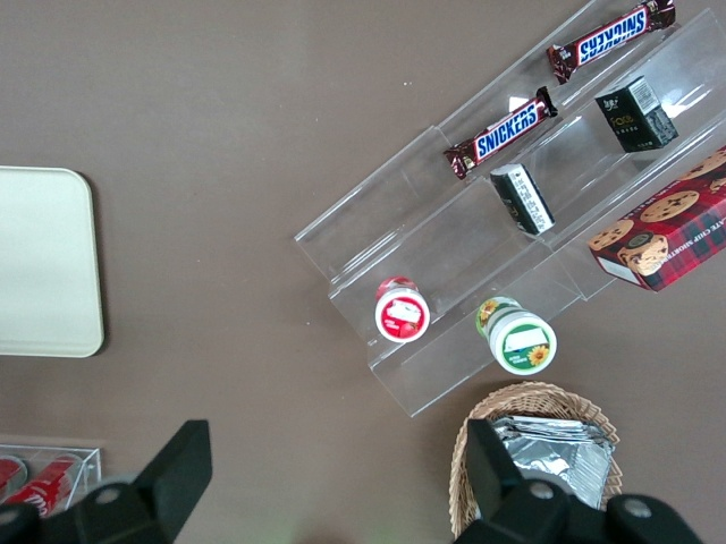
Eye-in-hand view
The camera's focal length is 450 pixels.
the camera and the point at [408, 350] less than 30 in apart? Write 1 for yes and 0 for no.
1
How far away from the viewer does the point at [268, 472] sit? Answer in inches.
around 26.2 in
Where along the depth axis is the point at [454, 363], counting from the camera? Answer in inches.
around 21.4 in
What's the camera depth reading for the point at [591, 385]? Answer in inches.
around 25.3 in
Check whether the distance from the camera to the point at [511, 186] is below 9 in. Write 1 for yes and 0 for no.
0
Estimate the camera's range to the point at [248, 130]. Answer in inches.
around 22.4 in
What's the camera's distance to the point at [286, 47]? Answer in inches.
around 21.7 in
